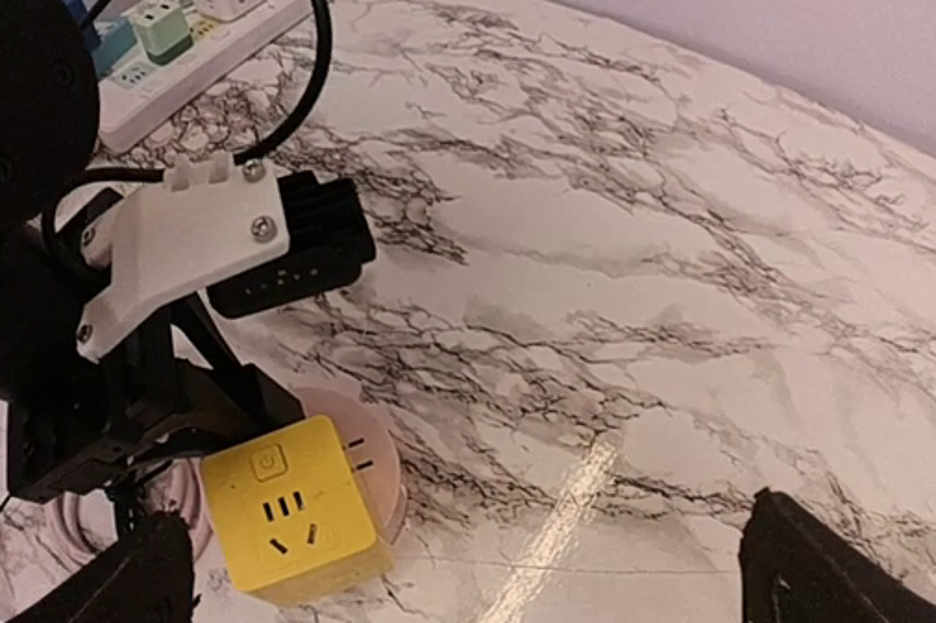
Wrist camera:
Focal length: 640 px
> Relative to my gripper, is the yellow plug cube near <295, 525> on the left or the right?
left
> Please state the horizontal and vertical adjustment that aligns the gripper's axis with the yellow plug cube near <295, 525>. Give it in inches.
left: 2 inches; down: 4 inches
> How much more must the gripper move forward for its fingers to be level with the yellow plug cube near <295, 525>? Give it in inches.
about 3 inches
